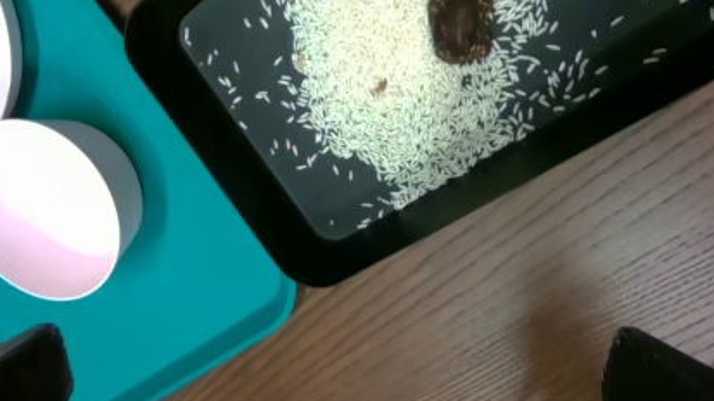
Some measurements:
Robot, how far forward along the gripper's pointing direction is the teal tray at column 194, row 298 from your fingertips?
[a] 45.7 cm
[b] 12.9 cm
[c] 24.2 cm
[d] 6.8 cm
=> [c]
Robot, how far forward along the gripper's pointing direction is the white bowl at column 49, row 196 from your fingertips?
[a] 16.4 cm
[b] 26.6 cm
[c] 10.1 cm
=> [b]
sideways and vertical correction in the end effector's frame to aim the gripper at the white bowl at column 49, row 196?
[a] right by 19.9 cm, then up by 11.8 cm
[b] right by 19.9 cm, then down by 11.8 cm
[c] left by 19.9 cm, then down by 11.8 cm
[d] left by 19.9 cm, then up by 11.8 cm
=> [c]
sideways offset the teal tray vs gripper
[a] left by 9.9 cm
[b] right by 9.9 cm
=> [a]
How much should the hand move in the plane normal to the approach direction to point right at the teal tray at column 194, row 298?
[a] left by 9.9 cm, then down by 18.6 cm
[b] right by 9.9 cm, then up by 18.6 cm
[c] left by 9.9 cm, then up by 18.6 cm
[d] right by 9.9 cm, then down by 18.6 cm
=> [a]
